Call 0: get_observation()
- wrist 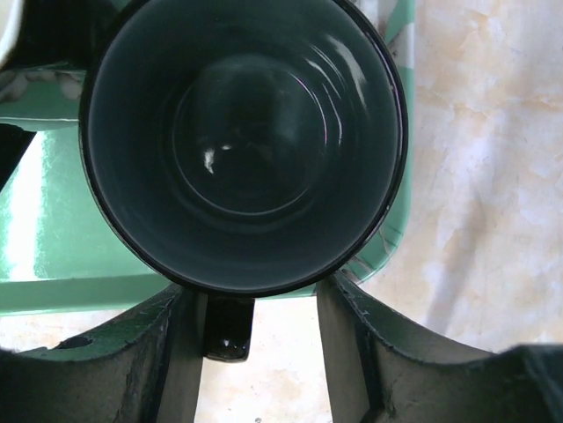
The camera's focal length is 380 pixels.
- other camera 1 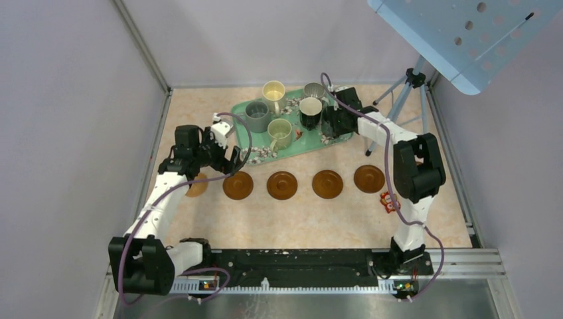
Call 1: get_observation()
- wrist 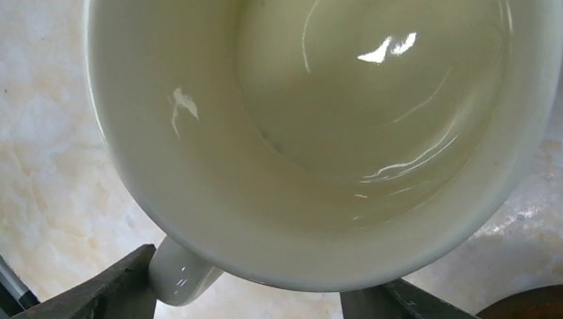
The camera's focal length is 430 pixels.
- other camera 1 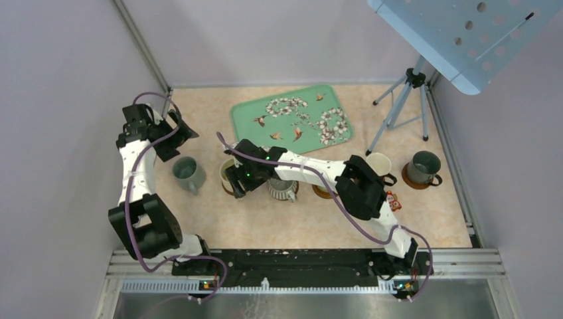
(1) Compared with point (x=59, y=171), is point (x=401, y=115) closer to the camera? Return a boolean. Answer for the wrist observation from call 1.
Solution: true
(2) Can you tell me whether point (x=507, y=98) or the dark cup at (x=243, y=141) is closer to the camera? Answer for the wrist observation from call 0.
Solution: dark cup at (x=243, y=141)
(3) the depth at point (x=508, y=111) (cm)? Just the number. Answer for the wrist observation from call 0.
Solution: 19.9
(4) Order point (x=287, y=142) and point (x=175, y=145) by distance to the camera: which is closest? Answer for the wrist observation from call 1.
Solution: point (x=175, y=145)
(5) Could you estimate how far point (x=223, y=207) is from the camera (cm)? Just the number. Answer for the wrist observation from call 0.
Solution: 12.2
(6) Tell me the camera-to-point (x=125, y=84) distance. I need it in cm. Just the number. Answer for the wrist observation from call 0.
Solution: 9.9
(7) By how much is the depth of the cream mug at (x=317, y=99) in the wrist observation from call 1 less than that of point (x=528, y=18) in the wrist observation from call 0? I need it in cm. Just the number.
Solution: 2.6
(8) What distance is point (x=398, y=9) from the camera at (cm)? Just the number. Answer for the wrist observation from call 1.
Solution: 15.3
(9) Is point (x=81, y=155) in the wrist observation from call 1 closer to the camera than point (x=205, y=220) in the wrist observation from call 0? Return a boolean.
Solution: false
